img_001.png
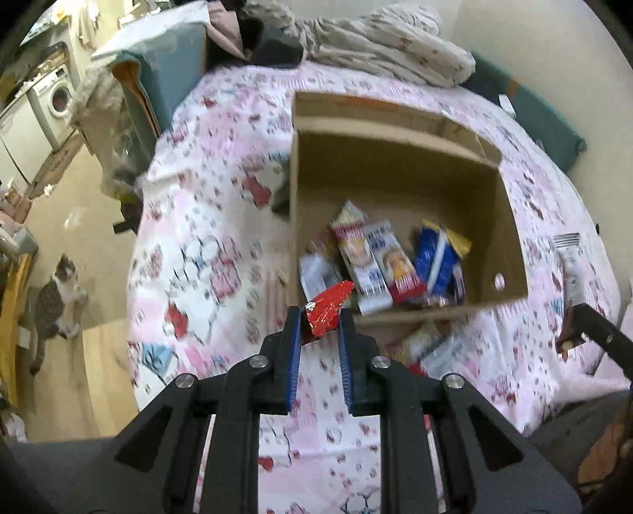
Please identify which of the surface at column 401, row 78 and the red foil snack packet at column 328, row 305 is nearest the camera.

red foil snack packet at column 328, row 305

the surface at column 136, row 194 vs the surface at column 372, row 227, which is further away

surface at column 136, row 194

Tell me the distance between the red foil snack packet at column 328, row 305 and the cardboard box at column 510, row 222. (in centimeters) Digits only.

28.5

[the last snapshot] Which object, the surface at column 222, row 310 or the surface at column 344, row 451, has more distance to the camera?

surface at column 222, row 310

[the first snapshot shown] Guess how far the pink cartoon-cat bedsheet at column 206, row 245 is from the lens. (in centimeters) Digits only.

29.4

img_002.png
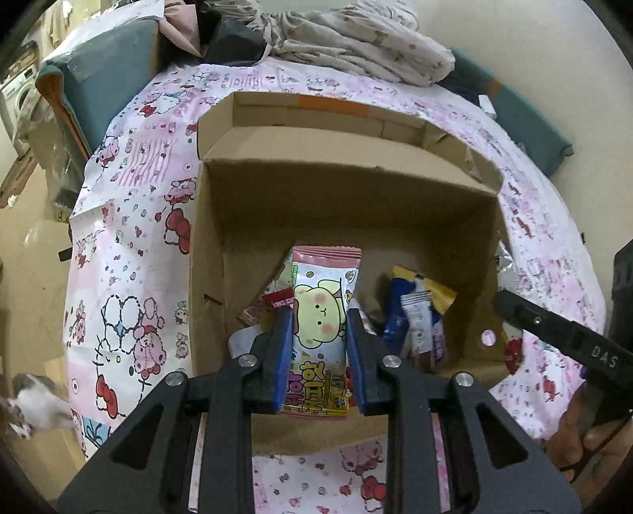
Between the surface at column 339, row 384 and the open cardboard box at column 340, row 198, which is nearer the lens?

surface at column 339, row 384

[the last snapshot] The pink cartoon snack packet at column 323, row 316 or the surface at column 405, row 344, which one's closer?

pink cartoon snack packet at column 323, row 316

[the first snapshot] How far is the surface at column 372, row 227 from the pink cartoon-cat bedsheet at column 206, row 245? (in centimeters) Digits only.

21.3

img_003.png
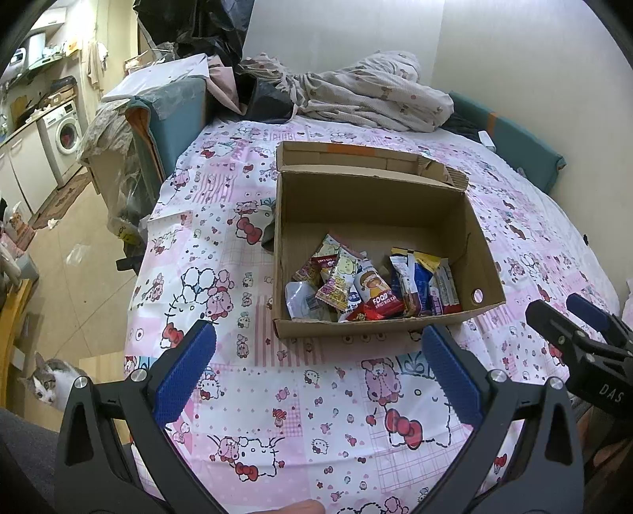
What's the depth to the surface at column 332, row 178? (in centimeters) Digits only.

29.8

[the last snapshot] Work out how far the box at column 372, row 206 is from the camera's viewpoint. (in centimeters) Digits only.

34.7

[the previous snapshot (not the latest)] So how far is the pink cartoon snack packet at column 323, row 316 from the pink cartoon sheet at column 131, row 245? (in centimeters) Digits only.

25.5

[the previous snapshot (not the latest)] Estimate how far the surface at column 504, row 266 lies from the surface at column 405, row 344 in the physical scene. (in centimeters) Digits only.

11.4

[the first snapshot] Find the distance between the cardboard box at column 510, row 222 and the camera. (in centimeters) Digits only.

24.4

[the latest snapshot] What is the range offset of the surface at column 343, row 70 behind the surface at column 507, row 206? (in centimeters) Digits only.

42.4

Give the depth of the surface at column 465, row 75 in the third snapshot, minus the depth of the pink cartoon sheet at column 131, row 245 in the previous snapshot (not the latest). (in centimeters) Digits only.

87.6

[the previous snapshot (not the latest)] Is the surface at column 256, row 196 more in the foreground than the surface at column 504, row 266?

No

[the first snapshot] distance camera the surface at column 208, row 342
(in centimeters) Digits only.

23.3

